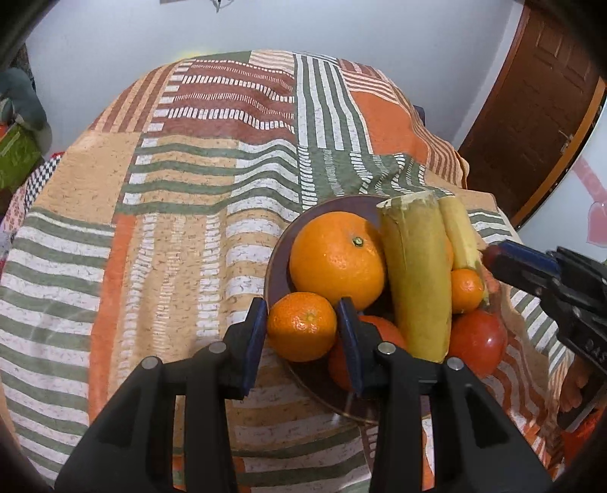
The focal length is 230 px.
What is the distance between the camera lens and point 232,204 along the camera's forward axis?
7.60 inches

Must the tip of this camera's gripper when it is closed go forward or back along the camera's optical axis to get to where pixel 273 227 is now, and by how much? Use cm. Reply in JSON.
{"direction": "forward", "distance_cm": 5.3}

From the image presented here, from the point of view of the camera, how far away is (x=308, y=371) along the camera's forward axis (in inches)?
4.85

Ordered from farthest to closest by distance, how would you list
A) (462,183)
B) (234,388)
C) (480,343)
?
(462,183) → (480,343) → (234,388)

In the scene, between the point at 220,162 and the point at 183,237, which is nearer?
the point at 183,237

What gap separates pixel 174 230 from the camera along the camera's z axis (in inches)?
7.11

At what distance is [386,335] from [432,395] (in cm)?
5.1

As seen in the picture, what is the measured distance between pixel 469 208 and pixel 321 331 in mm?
285

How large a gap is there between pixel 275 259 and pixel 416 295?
0.10 m

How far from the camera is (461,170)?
1.302ft

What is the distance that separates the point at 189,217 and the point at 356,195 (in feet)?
0.51

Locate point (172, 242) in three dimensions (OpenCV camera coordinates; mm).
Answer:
(-112, -2, 175)

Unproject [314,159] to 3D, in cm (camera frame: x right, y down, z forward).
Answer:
(1.2, -10.3, 26.9)

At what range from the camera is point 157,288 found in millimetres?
152

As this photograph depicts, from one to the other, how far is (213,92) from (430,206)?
29.0 centimetres

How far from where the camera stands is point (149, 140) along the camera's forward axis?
7.98 inches

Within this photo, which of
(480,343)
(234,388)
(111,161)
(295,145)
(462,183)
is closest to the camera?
(234,388)

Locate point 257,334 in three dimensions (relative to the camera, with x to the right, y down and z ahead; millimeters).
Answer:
(-20, 38, 94)

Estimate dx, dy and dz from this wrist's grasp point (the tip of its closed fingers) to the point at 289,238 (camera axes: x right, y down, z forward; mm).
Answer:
(-10, -40, 43)

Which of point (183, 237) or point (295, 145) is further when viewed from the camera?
point (295, 145)

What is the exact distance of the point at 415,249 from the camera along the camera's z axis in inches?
4.32

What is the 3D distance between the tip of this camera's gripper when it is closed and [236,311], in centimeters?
4.4

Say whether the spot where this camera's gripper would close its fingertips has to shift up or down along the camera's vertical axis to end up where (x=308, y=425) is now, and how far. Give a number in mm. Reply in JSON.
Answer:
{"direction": "down", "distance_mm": 72}

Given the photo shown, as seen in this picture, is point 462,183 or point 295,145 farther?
point 462,183

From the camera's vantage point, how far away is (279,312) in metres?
0.11

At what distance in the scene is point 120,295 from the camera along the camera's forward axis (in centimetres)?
13.5

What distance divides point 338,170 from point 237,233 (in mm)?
154
